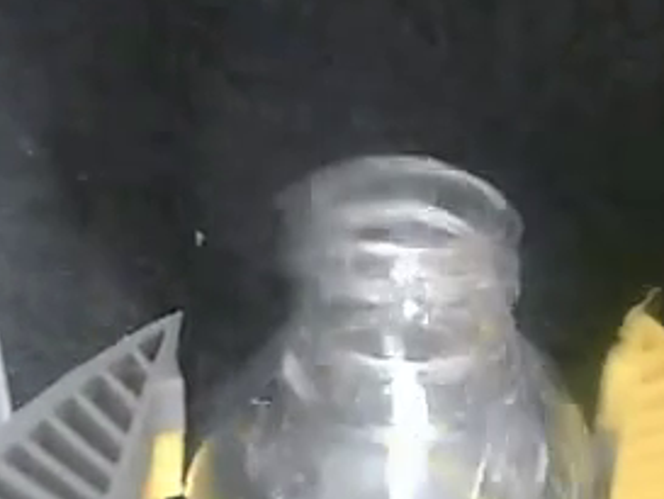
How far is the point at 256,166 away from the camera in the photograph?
4.78 inches

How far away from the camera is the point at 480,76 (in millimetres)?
116

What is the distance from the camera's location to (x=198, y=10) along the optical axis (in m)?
0.112

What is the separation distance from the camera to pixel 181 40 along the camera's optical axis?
0.114 metres

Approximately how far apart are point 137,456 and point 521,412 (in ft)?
0.129

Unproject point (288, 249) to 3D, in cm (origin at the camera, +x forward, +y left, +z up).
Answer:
(12.3, 0.5, 0.0)

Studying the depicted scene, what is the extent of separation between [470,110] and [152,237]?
0.039 metres

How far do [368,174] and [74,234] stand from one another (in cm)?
3.5

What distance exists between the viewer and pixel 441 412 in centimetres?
11.3

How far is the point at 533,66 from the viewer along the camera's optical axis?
11.6 centimetres

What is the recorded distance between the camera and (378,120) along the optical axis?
119mm

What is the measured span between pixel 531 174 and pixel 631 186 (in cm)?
1.1

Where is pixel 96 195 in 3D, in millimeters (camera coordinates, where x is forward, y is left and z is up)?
(123, 26, 6)

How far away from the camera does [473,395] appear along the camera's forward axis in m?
0.114

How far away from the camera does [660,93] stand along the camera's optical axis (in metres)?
0.117

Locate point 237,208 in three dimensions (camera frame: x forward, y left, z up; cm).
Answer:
(12.4, 1.1, 0.5)

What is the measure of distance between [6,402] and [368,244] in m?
0.048
